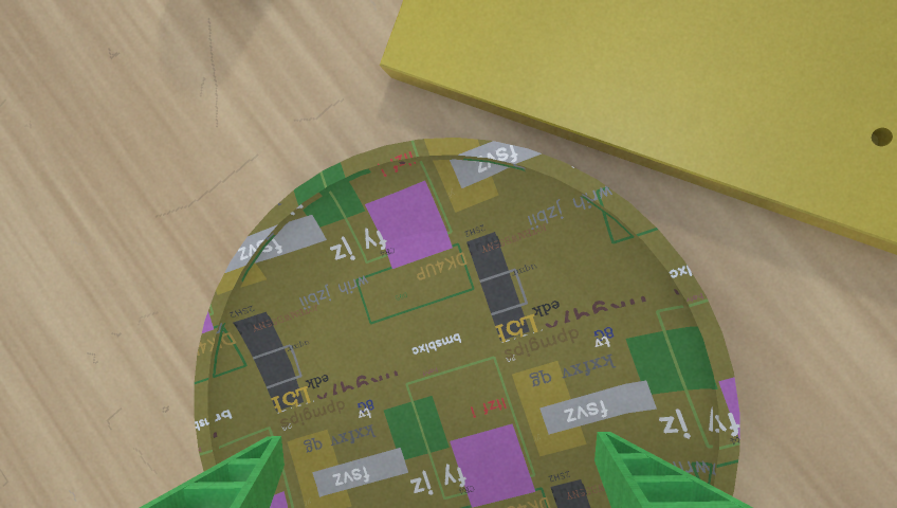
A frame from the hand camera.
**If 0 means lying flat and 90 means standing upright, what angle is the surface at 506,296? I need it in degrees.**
0°

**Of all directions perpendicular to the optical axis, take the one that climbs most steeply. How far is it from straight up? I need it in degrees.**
79°

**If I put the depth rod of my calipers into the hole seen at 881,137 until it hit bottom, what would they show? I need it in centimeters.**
0.6 cm

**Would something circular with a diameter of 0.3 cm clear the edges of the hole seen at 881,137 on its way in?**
yes

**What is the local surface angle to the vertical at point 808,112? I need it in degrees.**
90°

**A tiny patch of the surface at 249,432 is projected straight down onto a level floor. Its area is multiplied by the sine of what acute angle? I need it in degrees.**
61°

